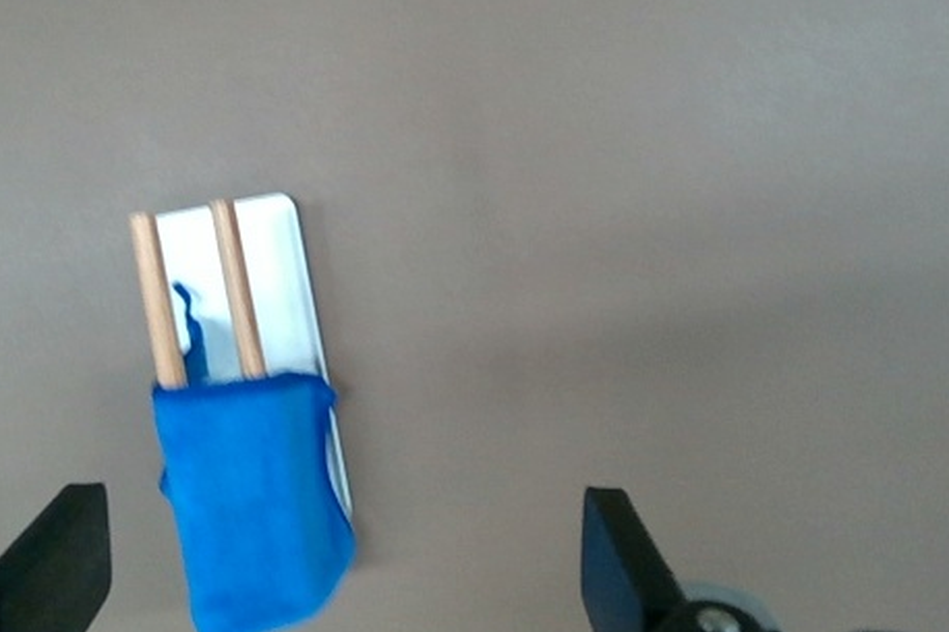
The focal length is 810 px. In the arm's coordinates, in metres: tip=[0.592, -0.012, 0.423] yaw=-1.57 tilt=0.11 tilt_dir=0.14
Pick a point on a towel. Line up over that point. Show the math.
Towel: at (255, 504)
Where the gripper would land: (393, 332)
Offset right in the picture ≈ -0.083 m
Offset up in the picture ≈ -0.091 m
Picture right, in the arm's axes = (cos(yaw), sin(yaw)) = (cos(-1.57), sin(-1.57)) = (0.001, -1.000)
Picture up, in the arm's axes = (-sin(yaw), cos(yaw)) = (1.000, 0.001)
Move = offset right * picture right + offset up * picture up = -0.083 * (0.001, -1.000) + (-0.091) * (1.000, 0.001) = (-0.091, 0.083) m
Target = tip + move = (0.592, -0.012) + (-0.091, 0.083) = (0.501, 0.071) m
Distance to move = sqrt((-0.091)^2 + 0.083^2) = 0.123 m
Lined up before the move (within 0.02 m)? 0.123 >= 0.02, so no
